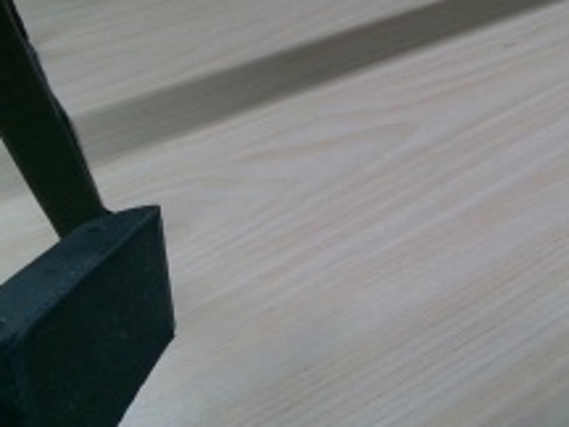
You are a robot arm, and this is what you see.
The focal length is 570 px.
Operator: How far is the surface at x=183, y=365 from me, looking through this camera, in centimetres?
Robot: Its depth is about 20.7 centimetres.
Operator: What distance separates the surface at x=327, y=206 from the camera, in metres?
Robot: Estimated at 0.258 metres.
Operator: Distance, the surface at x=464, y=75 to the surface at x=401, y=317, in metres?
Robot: 0.185 metres or so.
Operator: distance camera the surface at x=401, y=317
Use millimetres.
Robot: Looks like 205 millimetres.
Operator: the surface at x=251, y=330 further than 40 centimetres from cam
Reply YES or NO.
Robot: NO
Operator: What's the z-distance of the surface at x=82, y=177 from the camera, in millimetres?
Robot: Its depth is about 196 millimetres.
